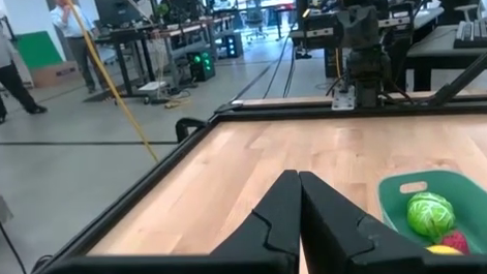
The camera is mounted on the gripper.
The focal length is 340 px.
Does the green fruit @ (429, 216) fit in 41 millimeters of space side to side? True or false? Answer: false
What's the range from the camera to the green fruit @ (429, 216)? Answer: about 352 millimeters
